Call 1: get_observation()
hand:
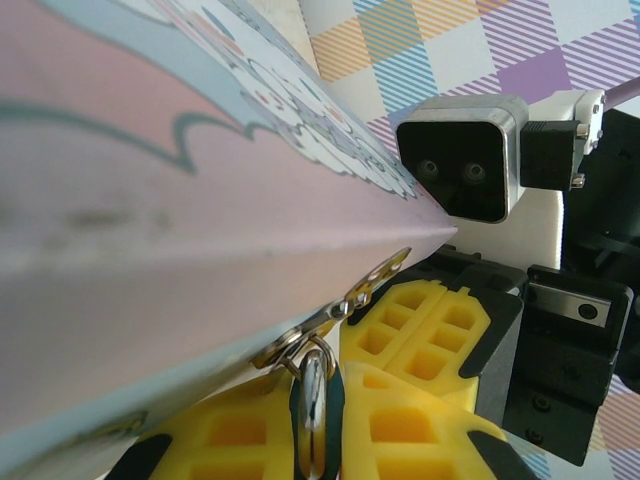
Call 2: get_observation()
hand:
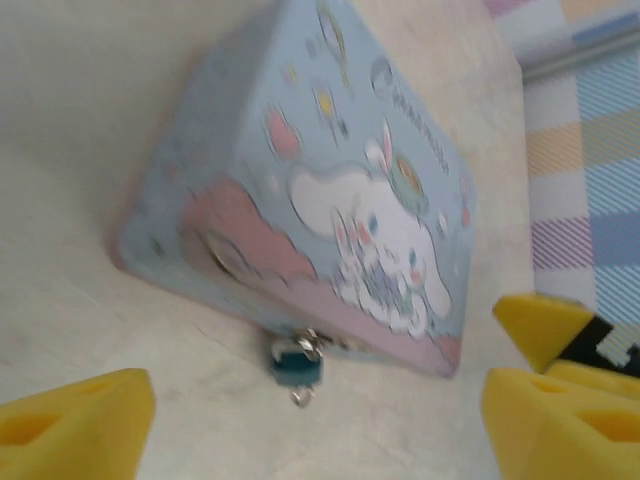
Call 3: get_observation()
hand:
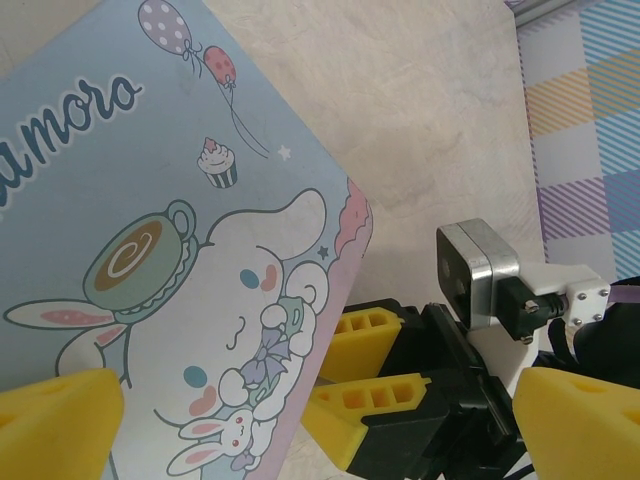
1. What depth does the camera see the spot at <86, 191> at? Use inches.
It's about 3.9 inches away.
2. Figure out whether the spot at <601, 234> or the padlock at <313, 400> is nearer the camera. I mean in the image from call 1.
The padlock at <313, 400> is in front.
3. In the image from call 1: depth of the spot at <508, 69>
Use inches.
It's about 23.4 inches away.
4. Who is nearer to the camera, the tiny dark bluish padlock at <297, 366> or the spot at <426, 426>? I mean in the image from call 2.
The tiny dark bluish padlock at <297, 366>.
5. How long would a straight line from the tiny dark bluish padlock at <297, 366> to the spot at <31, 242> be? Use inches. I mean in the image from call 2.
It's about 4.9 inches.
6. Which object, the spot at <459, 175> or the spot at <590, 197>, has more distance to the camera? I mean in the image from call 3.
Probably the spot at <590, 197>.
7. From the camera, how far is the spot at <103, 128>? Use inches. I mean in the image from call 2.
Maybe 6.2 inches.
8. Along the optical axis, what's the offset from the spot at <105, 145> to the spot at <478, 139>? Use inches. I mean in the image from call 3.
14.3 inches behind.
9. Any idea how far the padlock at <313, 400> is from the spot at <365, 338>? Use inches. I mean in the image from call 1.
It's about 2.8 inches.
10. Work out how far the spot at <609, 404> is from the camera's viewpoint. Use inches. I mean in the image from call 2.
Approximately 2.8 inches.
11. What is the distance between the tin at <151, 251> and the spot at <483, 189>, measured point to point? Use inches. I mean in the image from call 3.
Estimated: 17.0 inches.
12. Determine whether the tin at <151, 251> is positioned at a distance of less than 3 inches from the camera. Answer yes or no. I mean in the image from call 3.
no
